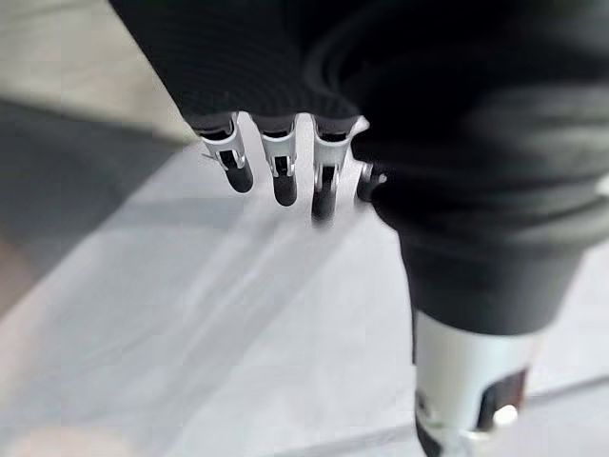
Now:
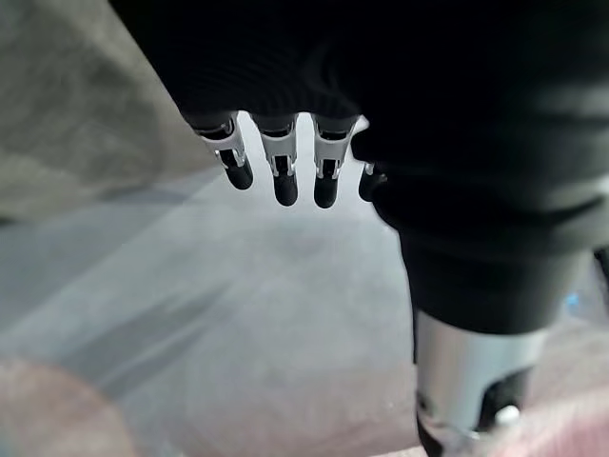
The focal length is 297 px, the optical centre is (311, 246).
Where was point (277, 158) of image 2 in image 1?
on the gripper
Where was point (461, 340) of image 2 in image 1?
on the gripper
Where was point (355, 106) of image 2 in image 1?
on the gripper
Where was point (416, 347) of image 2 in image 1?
on the gripper
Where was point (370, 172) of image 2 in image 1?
on the gripper
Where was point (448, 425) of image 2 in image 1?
on the gripper
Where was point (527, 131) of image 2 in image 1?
on the gripper
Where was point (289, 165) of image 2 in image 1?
on the gripper
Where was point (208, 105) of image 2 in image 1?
on the gripper
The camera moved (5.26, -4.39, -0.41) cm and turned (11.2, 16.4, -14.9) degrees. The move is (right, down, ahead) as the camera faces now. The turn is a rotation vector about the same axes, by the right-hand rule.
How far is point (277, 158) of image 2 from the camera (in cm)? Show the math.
Match in image 1: it moves with the camera, so can't triangulate
Estimated depth: about 14.7 cm
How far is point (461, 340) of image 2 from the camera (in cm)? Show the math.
Match in image 1: it moves with the camera, so can't triangulate
Estimated depth: about 7.5 cm
